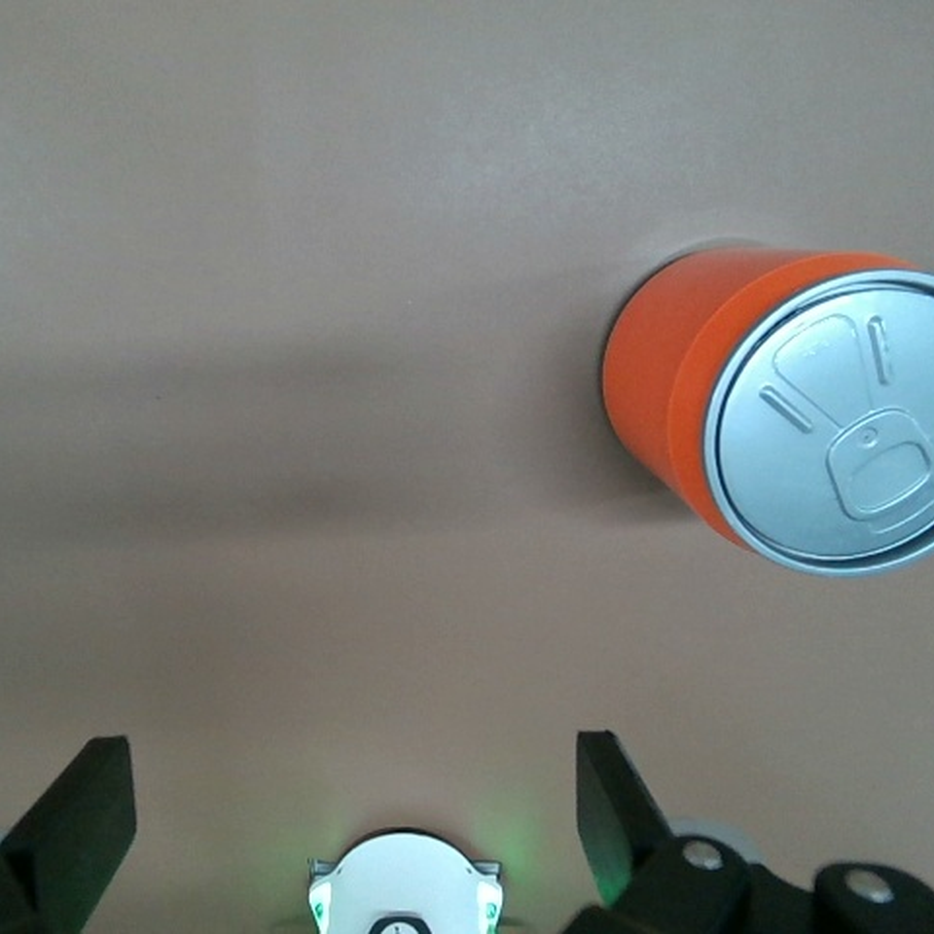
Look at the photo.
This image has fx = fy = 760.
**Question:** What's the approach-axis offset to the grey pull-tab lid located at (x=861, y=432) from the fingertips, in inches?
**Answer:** 9.1 in.

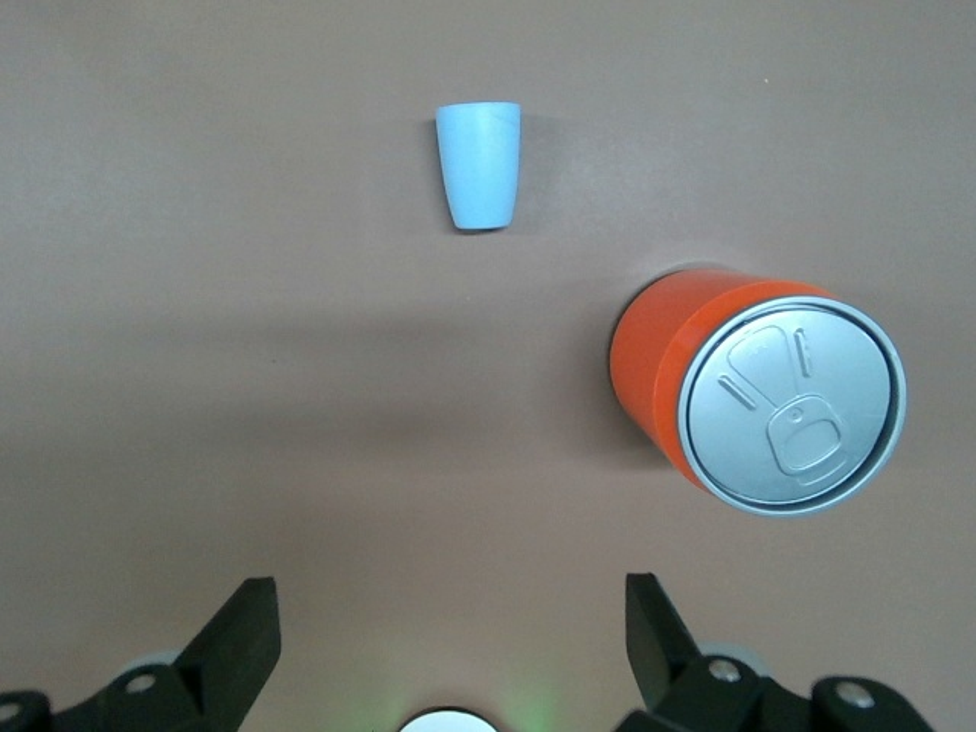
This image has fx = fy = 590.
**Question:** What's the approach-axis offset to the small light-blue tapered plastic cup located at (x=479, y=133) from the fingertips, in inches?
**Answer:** 14.6 in.

